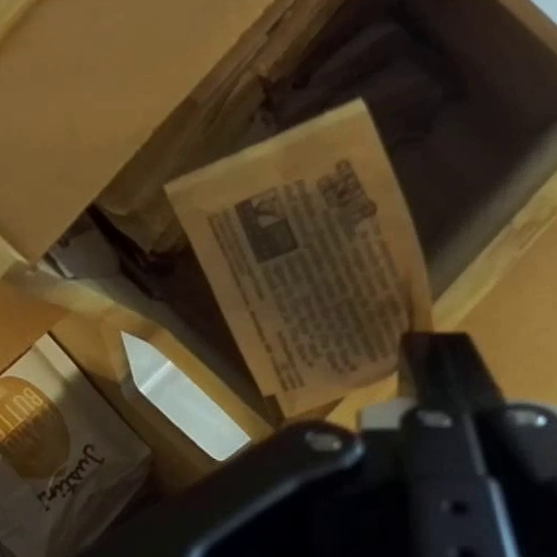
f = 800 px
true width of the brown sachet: 4.7 centimeters
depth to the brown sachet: 17.8 centimeters
